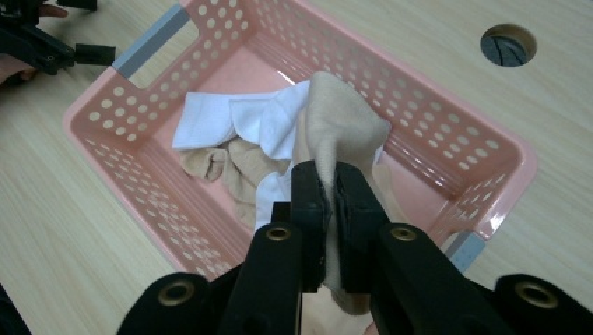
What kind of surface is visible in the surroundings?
The surface is a pale tabletop with a wood-grain appearance.

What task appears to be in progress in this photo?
Moving fabric items with a gripper.

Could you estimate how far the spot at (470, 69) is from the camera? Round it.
roughly 29 cm

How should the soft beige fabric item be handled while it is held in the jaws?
Gently, without overstretching it.

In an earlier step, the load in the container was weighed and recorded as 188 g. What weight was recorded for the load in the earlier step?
The recorded weight of the load was 188 g.

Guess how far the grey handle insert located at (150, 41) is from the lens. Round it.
roughly 26 cm

